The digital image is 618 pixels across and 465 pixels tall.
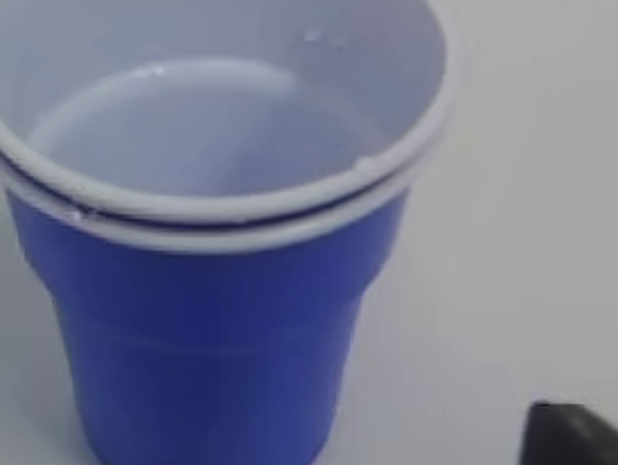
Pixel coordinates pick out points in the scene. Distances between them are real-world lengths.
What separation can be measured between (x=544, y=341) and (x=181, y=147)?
0.290ft

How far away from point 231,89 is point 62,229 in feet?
0.19

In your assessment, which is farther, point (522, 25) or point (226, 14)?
point (522, 25)

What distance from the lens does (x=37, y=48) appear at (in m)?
0.17

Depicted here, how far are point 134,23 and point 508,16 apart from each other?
162mm

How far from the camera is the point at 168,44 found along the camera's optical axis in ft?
0.63

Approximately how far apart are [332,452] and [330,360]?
0.03 metres

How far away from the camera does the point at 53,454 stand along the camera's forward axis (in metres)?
0.21

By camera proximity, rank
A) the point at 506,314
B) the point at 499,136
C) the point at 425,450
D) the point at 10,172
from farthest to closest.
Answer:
the point at 499,136 > the point at 506,314 > the point at 425,450 > the point at 10,172

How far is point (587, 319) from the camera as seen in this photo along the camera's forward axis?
240 millimetres

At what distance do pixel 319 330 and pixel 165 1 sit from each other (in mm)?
64

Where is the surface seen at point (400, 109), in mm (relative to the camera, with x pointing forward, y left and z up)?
(175, -14, 19)

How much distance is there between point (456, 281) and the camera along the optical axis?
0.25 meters

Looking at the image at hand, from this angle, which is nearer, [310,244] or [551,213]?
[310,244]

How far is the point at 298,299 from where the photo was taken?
0.513 ft

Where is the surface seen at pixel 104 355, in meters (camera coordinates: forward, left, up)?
(0.170, 0.031, -0.019)

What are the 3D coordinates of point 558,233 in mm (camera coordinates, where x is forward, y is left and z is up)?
(259, -56, 0)

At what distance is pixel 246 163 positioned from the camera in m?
0.20

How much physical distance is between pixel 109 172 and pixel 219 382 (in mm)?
46

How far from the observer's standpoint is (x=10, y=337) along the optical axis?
0.738 ft

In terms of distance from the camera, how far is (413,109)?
168mm

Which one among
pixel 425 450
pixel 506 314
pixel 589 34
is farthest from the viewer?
pixel 589 34

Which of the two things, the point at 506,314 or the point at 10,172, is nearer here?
the point at 10,172
